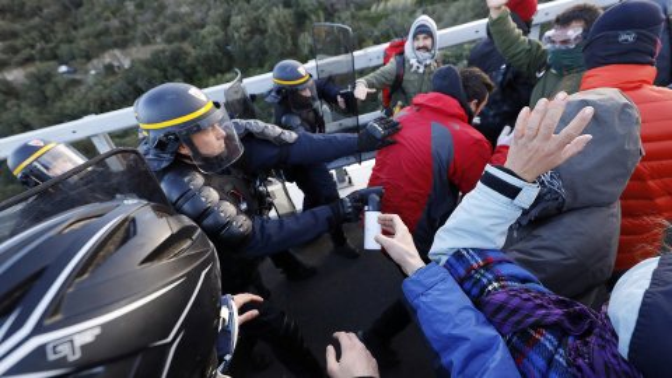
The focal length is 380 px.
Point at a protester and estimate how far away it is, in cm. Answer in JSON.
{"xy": [431, 172], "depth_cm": 120.8}
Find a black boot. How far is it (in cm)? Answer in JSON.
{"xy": [293, 266], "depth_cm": 185.7}
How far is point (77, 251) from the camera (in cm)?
58.6
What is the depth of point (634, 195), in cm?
102.3
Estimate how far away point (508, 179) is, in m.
0.708
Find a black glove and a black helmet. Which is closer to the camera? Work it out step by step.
Black glove: at (353, 205), depth ≈ 131.4 cm
Black helmet: at (181, 126), depth ≈ 112.8 cm
Depths: 112.8 < 131.4
Closer to the camera: black helmet
